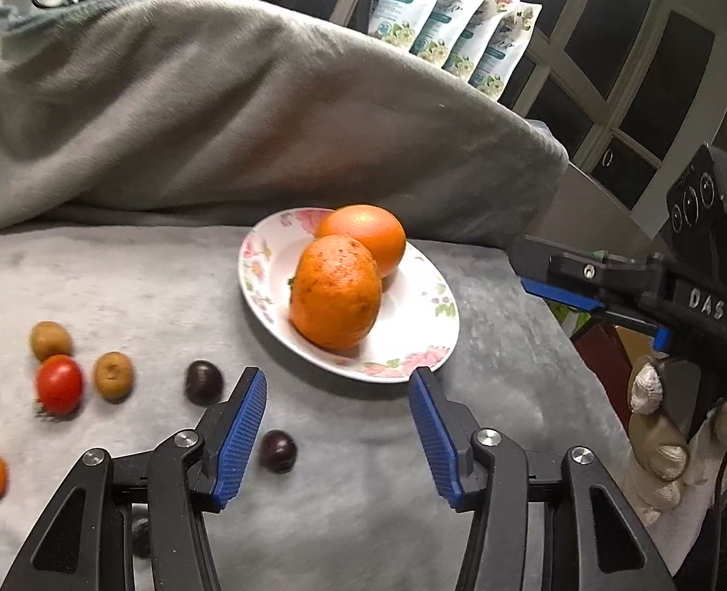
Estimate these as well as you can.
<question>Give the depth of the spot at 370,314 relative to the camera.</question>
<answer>19.7 centimetres</answer>
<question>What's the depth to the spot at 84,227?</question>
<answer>20.2 centimetres</answer>
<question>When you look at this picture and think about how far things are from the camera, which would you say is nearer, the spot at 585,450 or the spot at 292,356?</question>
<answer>The spot at 585,450</answer>
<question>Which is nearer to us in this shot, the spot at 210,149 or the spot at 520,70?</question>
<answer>The spot at 210,149</answer>
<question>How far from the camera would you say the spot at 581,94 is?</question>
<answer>116.5 centimetres</answer>
